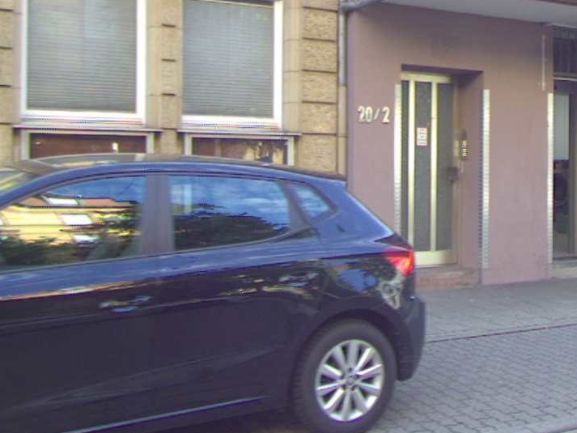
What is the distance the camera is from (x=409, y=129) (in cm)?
896

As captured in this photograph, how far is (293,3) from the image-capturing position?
26.5 feet

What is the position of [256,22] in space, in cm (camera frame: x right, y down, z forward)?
(-32, -195, 831)

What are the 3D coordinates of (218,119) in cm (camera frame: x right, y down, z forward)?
(-68, -95, 814)

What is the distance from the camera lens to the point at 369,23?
823cm

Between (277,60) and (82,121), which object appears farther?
(277,60)

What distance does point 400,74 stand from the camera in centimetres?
890

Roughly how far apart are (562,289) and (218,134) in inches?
156

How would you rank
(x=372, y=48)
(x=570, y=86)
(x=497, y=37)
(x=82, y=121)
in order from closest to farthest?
(x=82, y=121) < (x=372, y=48) < (x=497, y=37) < (x=570, y=86)

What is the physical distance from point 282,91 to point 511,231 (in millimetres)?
3188

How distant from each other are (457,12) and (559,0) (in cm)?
113

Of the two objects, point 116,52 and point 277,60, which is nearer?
point 116,52

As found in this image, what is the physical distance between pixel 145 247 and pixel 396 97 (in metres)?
5.57

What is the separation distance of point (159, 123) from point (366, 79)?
2.18 metres

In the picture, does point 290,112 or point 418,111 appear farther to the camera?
point 418,111

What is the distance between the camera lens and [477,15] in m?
8.80

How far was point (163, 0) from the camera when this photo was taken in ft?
24.6

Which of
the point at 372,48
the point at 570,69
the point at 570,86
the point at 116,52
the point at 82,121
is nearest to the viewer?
the point at 82,121

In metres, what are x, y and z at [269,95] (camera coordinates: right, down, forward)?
(-0.18, -1.21, 8.37)

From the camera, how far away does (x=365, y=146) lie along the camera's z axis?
8.30m

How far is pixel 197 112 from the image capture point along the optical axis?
806cm

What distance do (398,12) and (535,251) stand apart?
10.6 ft

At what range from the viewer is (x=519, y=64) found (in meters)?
9.12
